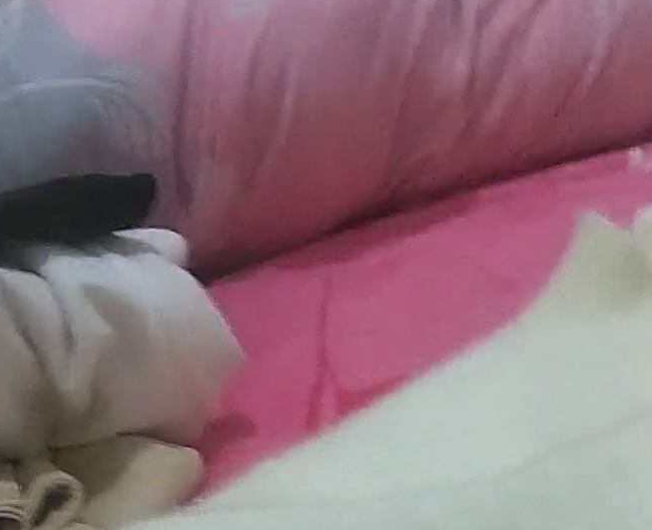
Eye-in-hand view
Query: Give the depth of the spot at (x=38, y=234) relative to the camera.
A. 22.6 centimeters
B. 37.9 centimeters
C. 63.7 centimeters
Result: A
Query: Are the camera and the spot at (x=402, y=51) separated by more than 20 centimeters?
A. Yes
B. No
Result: A
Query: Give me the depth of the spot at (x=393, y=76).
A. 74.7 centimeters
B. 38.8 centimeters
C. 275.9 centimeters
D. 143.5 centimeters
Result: B
